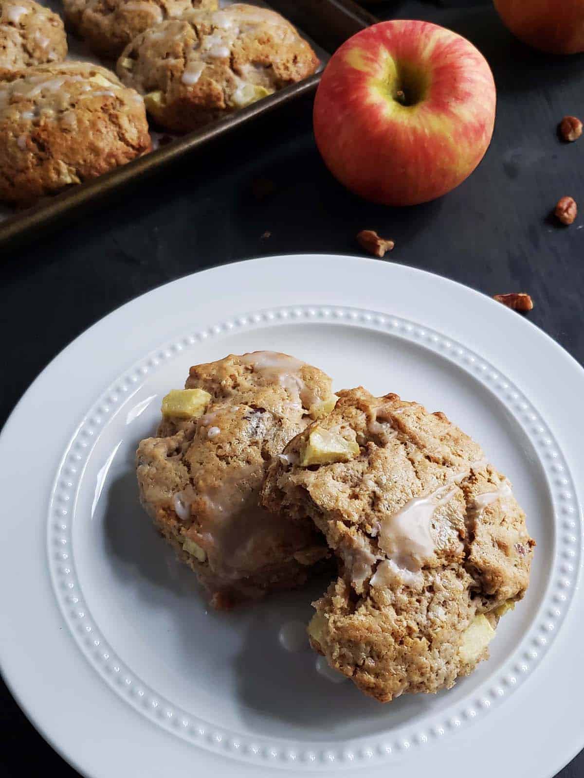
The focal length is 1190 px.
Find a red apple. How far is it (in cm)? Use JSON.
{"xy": [404, 111], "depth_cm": 48.8}
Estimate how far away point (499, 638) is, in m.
0.399
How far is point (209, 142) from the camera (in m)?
0.511
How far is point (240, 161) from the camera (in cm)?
55.2
